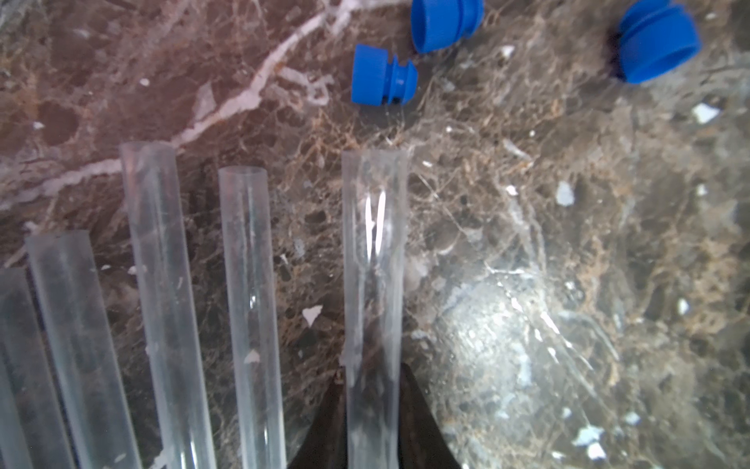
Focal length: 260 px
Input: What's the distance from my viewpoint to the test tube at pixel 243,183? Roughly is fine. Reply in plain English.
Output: Maybe 4 inches.
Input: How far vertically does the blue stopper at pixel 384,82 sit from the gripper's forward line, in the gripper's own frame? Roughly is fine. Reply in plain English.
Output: Target offset 3 inches up.
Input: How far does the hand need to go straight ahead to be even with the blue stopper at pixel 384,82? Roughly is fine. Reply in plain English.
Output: That'd be 1 inch.
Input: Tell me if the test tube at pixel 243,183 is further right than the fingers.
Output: nope
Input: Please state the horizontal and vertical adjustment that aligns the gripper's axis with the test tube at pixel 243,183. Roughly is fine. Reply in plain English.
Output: It's 2 inches left and 2 inches up in the gripper's frame.
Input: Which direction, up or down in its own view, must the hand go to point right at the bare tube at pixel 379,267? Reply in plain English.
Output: Camera frame says up.
